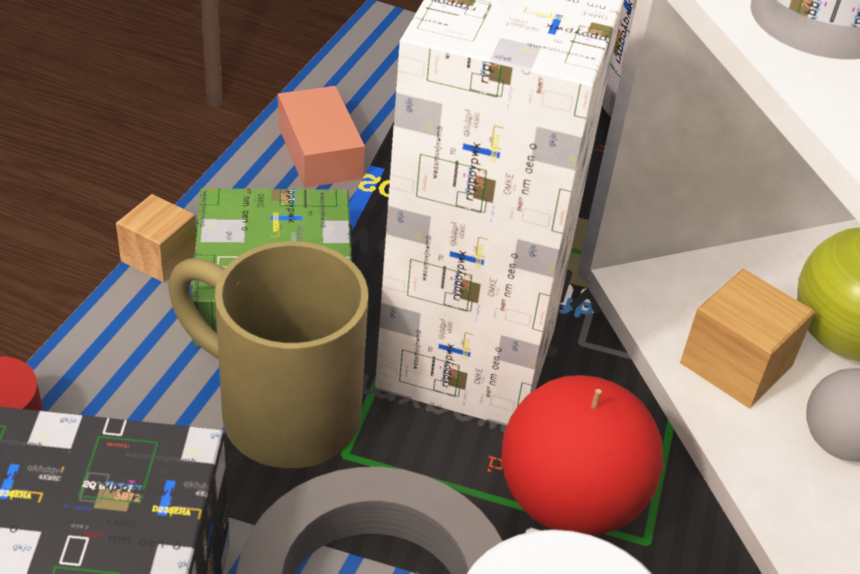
Q: Please tell me whether point (277, 65) or the block at (321, 136) is farther from the camera.
A: point (277, 65)
Q: Who's closer to the camera, the box at (486, 193) or point (182, 314)?
A: the box at (486, 193)
Q: What's the range from the camera to the cube at (746, 337)? Round it. Spell it out.
A: fifty-eight centimetres
Q: Straight-line distance, the mug at (277, 380) to the cube at (746, 337)? Round it. Spell it out.
A: twenty-two centimetres
